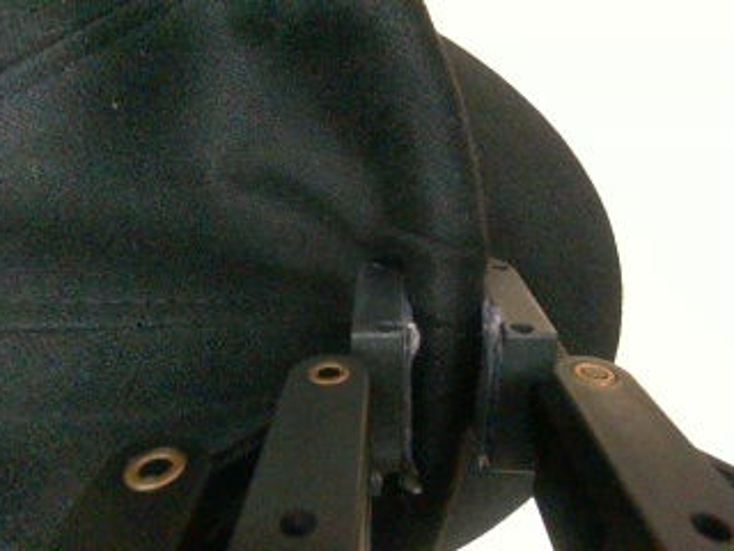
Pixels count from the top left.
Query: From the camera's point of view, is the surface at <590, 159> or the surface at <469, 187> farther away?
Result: the surface at <590, 159>
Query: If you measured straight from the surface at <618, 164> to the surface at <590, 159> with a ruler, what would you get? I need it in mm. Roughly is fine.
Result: approximately 9 mm
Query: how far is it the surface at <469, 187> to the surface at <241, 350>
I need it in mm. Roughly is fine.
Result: approximately 81 mm
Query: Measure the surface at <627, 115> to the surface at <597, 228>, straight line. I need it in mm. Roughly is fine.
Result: approximately 41 mm
